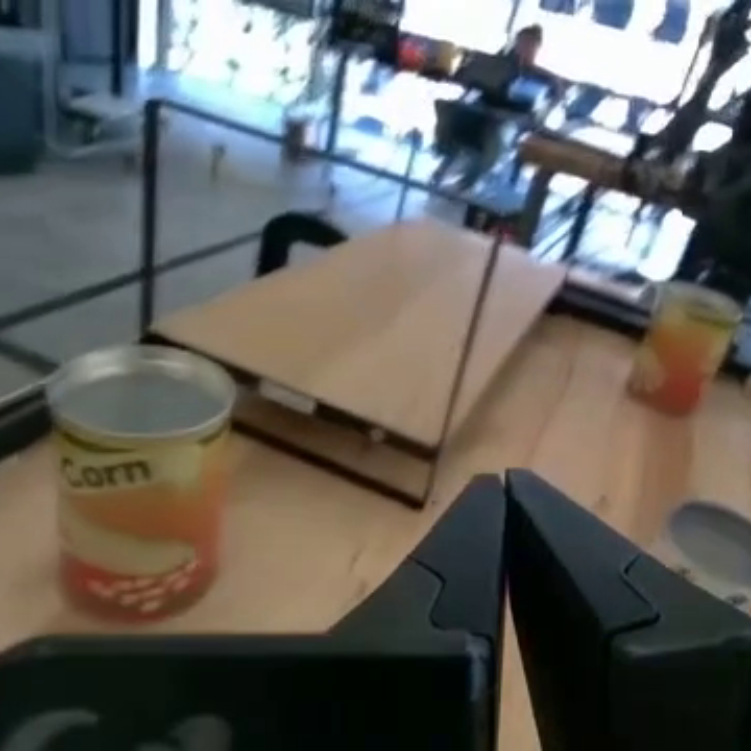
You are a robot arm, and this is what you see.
Estimate the actual length of the orange can near column 136, row 397. (Unit: mm) Tell me briefly.
Answer: around 114 millimeters
Give me the range from the camera to the orange can near column 136, row 397. (Unit: mm) Tell me briefly.
Answer: 273 millimeters.
